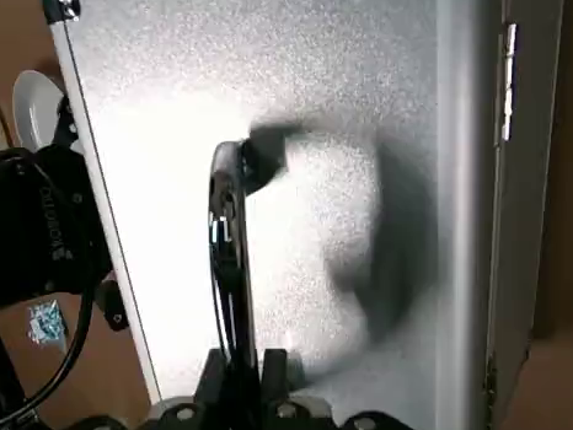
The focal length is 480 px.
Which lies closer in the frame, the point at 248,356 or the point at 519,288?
the point at 248,356

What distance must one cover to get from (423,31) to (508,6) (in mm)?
28

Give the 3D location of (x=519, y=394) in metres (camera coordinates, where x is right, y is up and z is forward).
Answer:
(0.160, -0.124, 0.331)

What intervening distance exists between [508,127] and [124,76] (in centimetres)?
13.2

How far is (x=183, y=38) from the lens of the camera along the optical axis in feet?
0.517

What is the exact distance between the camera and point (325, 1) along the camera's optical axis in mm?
139

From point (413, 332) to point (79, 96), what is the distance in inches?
6.00

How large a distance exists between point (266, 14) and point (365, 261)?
0.292ft

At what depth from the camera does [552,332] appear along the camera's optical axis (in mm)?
300

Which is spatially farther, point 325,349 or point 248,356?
point 325,349

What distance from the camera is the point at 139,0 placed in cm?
15.4

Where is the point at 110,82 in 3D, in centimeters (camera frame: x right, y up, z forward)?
(-6.4, 4.8, 16.9)

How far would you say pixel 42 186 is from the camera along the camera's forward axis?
23.8cm

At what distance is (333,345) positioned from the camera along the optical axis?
18.7 cm

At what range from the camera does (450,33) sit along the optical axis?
0.129 metres

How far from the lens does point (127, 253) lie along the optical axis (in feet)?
0.638

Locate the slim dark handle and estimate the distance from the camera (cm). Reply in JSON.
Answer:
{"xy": [229, 256], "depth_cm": 13.4}
